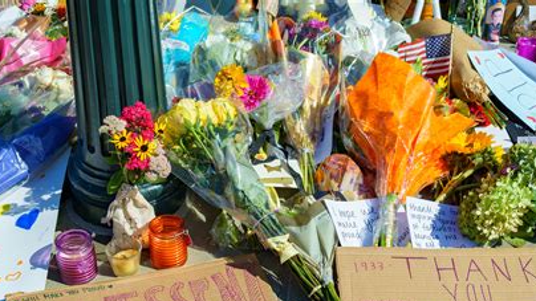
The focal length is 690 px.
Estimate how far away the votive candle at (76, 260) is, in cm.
257.2
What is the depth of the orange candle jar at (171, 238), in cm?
264.2
